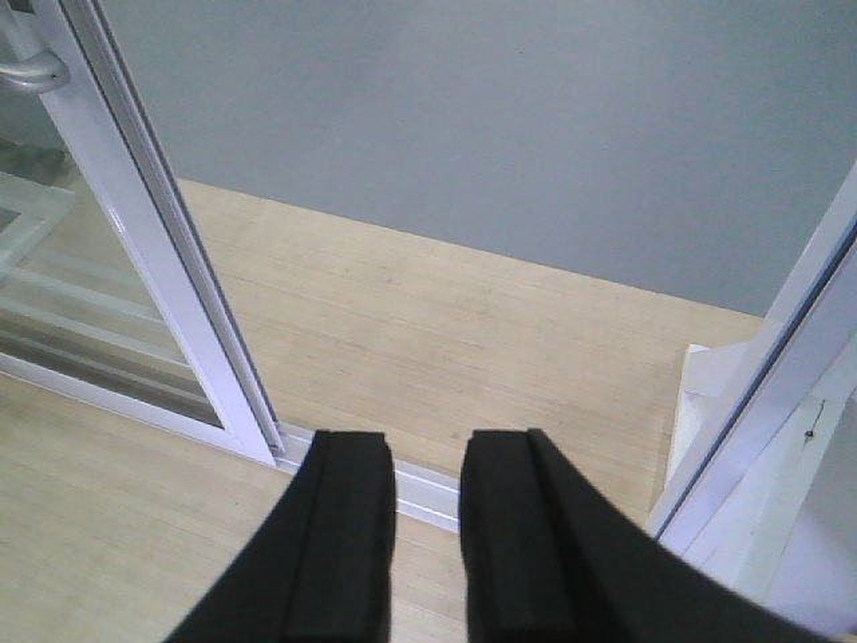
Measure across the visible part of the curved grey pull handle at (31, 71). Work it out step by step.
Real size ~ 2.8 cm
Opposite edges: (28, 58), (38, 93)
Size in the image = sqrt((38 - 28)**2 + (93 - 58)**2) = 36 px
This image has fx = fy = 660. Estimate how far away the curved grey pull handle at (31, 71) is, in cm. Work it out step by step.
Distance = focal length * real size / size in the image = 660 * 2.8 / 36 = 51.3 cm
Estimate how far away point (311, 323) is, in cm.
132.6
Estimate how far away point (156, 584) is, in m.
1.054
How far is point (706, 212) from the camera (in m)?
1.493
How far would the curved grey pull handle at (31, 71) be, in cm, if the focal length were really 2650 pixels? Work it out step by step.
Distance = focal length * real size / size in the image = 2650 * 2.8 / 36 = 206.1 cm
